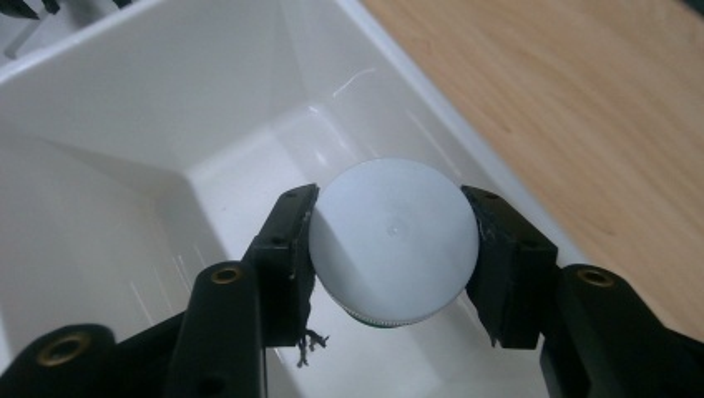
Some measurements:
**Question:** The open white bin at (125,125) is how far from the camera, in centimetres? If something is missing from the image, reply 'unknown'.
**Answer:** The depth of the open white bin at (125,125) is 21.0 centimetres.

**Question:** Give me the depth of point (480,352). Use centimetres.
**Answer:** Point (480,352) lies at roughly 22.6 centimetres from the camera.

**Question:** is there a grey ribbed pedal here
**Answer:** no

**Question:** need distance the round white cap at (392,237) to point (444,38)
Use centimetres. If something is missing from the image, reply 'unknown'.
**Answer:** A straight line from the round white cap at (392,237) to point (444,38) would be 27.0 centimetres long.

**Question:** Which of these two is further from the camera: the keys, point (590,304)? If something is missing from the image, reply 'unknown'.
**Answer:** unknown

